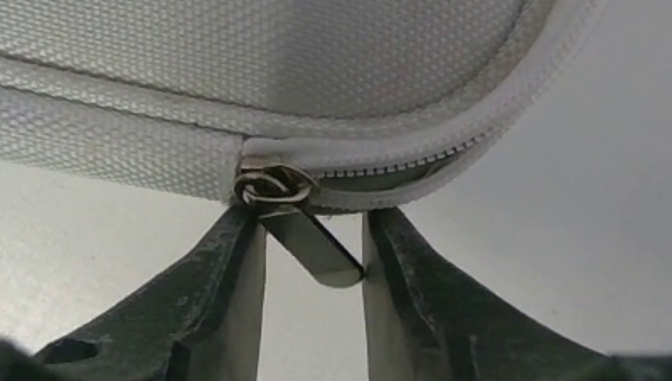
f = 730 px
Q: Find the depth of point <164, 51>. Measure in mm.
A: 120 millimeters.
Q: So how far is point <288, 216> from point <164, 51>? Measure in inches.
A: 1.4 inches.
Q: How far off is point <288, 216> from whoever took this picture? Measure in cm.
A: 13.0 centimeters.
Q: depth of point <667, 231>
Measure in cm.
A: 23.1 centimeters.
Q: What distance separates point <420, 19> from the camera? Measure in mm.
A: 126 millimeters.
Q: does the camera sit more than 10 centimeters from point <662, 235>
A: Yes.
